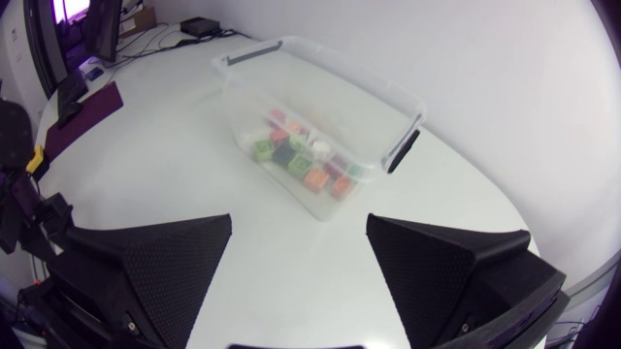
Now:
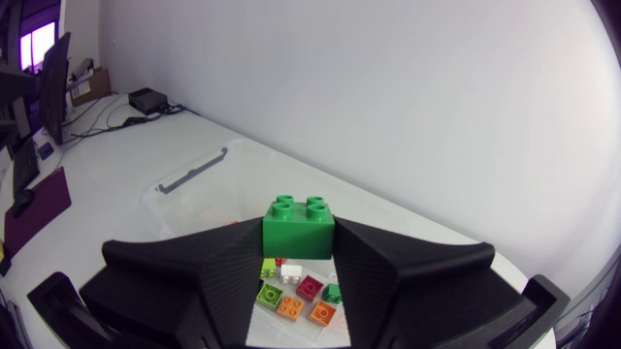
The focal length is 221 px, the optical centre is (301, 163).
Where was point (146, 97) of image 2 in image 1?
[198, 23]
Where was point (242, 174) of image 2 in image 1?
[291, 65]
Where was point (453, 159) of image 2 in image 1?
[476, 93]
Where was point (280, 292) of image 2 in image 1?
[310, 163]
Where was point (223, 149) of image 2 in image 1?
[279, 42]
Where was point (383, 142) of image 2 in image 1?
[415, 67]
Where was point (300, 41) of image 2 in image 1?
out of view
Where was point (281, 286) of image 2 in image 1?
[311, 159]
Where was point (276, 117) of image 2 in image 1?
[322, 39]
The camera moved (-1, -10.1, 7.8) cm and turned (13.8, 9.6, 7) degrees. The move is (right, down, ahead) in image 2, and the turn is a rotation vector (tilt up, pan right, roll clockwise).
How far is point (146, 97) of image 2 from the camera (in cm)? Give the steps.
In image 1: (198, 23)
Lens distortion: too large to triangulate
Depth by eye ≈ 75.7 cm
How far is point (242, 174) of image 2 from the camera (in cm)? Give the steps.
In image 1: (291, 65)
Lens distortion: too large to triangulate
Depth by eye ≈ 34.6 cm
